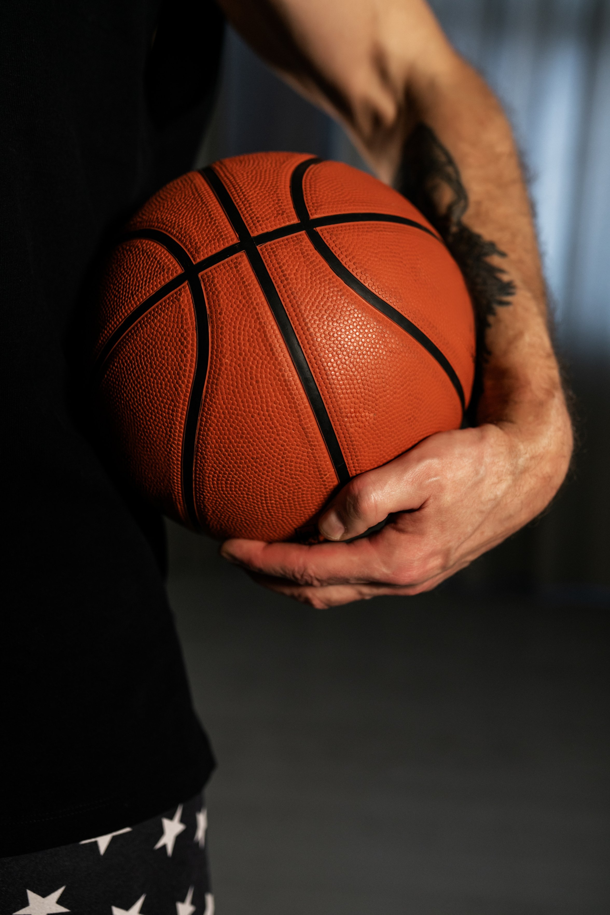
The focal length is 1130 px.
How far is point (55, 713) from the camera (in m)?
0.660
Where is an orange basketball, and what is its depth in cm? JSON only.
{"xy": [275, 339], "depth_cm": 67.2}
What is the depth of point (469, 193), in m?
0.810
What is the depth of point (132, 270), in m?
0.706
